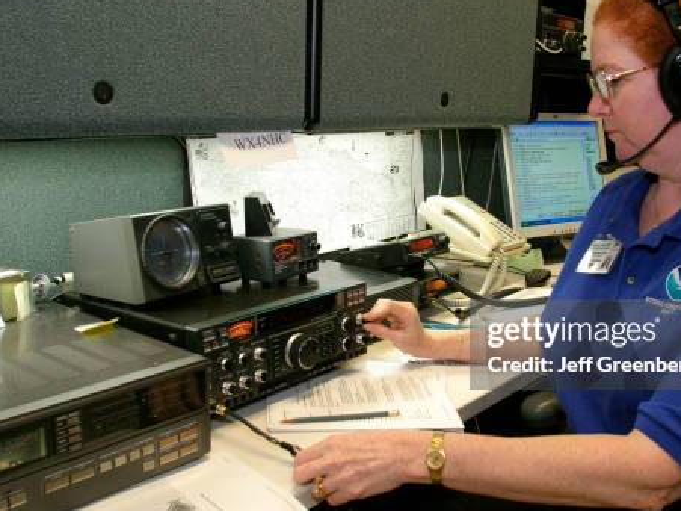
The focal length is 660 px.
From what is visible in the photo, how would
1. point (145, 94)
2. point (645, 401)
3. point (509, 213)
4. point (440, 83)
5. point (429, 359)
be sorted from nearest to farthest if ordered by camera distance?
point (645, 401) < point (145, 94) < point (429, 359) < point (440, 83) < point (509, 213)

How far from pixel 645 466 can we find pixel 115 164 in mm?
949

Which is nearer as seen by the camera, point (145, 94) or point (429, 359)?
point (145, 94)

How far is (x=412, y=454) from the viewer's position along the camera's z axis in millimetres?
759

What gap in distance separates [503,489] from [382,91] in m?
0.73

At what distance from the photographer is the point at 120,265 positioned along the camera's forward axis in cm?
94

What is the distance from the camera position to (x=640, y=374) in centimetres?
82

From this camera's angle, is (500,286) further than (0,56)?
Yes

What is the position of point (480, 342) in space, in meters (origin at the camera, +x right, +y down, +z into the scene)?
(0.23, 0.14, 1.08)

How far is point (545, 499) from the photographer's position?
0.74 m

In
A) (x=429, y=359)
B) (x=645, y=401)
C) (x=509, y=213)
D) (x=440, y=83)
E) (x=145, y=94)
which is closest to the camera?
(x=645, y=401)

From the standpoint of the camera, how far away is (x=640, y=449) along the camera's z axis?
68 cm

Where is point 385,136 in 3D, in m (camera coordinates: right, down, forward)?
(0.11, -0.29, 1.58)

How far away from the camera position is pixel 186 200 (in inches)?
49.9

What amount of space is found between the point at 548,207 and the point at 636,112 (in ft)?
2.95

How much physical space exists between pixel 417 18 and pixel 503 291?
1.93 ft

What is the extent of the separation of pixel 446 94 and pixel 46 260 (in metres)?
0.80

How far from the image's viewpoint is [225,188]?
1.30 m

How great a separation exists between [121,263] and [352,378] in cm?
38

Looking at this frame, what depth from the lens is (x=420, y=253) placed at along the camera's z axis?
1335 millimetres

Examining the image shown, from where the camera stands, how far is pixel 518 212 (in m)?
1.65

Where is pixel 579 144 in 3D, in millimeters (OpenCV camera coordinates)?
(661, -307, 1769)

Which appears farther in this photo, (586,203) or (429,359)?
(586,203)
